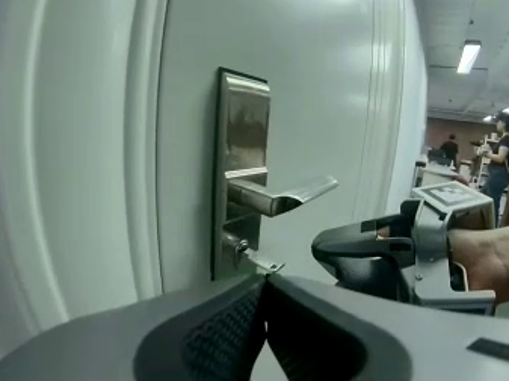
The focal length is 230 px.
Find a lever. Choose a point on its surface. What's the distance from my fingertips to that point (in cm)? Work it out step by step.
Where the fingertips would meet: pixel (275, 269), depth ≈ 11.0 cm
Lever: pixel (246, 192), depth ≈ 23.1 cm
Forward = object depth − fingertip depth = 23.1 − 11.0 = 12.1 cm
Right of the fingertips ≈ -2.1 cm
Down from the fingertips ≈ -2.4 cm
Total distance = √(forward² + right² + down²) = √(12.1² + (-2.1)² + (-2.4)²) = 12.5 cm
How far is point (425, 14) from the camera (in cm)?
195.5
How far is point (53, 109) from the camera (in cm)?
9.9
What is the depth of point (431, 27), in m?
2.158
